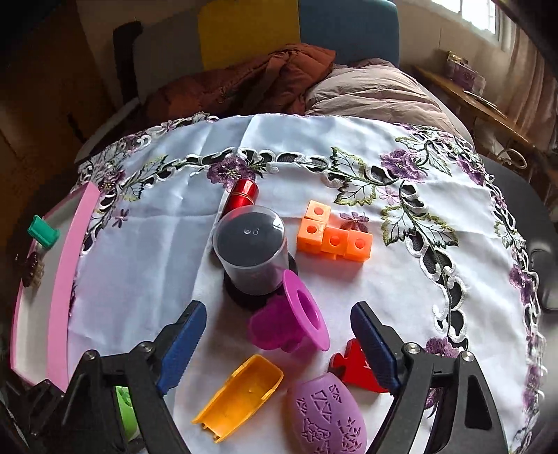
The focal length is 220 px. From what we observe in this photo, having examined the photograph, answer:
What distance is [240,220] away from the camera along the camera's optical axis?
0.121 meters

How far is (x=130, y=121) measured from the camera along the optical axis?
0.627 metres

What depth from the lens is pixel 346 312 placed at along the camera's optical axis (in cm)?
14.9

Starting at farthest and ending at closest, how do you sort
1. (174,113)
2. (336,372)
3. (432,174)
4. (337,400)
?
1. (174,113)
2. (432,174)
3. (336,372)
4. (337,400)

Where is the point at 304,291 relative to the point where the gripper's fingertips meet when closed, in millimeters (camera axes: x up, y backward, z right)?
(7, -4, 16)

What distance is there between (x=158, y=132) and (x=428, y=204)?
441mm

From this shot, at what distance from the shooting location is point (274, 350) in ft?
0.454

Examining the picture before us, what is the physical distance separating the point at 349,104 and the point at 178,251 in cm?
41.8

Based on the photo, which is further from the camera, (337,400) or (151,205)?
(151,205)

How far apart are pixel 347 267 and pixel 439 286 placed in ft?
0.297

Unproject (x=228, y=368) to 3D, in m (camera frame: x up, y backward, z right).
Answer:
(-0.089, -0.132, -0.035)

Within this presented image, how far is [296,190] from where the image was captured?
0.694 ft

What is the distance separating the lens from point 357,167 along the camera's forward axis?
223 mm

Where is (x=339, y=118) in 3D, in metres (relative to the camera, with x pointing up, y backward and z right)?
(0.198, -0.285, 0.096)

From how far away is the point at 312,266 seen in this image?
0.171 m

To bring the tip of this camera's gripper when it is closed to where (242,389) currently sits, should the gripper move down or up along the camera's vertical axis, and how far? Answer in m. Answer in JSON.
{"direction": "down", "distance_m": 0.053}

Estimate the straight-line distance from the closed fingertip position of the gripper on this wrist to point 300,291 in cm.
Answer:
1.5

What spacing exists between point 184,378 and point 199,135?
318 mm

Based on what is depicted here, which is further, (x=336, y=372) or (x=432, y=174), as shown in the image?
(x=432, y=174)

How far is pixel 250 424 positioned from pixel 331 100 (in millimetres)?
533

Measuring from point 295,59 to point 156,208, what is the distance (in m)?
0.502

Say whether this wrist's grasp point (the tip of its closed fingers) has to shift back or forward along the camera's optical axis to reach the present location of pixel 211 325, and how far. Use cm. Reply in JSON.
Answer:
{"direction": "forward", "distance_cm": 2.0}

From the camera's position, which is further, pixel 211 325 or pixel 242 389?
pixel 211 325

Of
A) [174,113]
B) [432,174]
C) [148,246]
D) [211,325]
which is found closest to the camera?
[211,325]

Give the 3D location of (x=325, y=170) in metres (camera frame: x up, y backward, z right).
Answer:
(0.080, -0.217, 0.051)

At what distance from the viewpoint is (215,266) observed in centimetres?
17.3

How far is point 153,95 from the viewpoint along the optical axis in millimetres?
541
